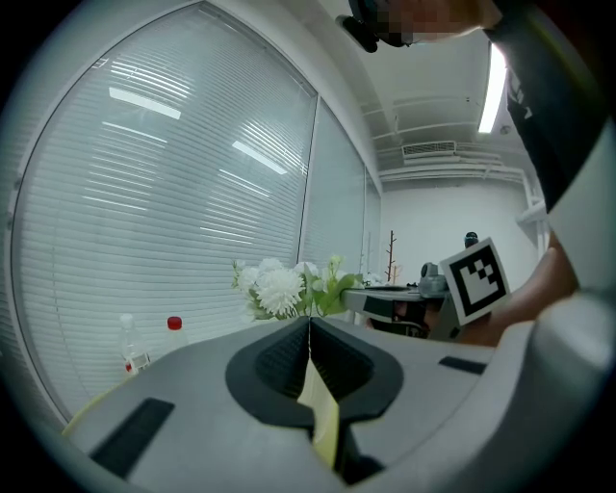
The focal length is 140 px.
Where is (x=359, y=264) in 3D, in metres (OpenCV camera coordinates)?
(0.576, 0.223, 1.576)

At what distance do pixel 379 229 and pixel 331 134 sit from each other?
1909 mm

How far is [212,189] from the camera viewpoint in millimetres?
424

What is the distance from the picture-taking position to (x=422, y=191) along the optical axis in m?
2.292

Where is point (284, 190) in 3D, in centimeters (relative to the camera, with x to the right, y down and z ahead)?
(-11.8, -26.7, 68.3)

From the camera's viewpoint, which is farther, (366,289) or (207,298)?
(207,298)

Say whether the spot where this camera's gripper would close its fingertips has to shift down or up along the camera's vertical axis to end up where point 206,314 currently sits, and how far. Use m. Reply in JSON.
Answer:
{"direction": "down", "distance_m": 0.191}

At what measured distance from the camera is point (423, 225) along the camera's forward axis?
2202 mm

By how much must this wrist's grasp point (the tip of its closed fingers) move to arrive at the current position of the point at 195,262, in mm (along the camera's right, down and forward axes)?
(-370, 4, 288)

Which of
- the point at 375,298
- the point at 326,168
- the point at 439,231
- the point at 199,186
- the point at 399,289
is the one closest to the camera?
the point at 375,298

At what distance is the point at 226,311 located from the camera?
478 millimetres

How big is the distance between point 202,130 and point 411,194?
318.8 cm

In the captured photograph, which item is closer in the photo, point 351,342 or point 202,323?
point 351,342

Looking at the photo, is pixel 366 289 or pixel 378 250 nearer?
pixel 366 289

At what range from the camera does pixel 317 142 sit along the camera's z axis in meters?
0.875

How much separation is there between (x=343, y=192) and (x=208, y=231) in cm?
106.9

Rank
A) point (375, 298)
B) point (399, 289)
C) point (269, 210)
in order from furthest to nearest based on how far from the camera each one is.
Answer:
point (269, 210) > point (399, 289) > point (375, 298)

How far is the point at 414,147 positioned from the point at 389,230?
4.974 ft

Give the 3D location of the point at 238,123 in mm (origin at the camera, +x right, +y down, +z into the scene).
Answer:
(-285, -493, 455)

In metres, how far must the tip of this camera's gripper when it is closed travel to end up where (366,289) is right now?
0.121

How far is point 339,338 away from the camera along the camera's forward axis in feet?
0.234

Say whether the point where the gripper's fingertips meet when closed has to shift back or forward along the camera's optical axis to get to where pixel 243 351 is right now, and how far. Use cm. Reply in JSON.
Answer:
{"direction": "back", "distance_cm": 5.5}

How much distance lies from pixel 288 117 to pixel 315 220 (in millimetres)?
624

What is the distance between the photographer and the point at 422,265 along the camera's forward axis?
212.9 cm

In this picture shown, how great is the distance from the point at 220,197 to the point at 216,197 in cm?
1.8

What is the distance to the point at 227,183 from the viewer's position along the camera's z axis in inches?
18.35

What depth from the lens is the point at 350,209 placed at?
1.335 m
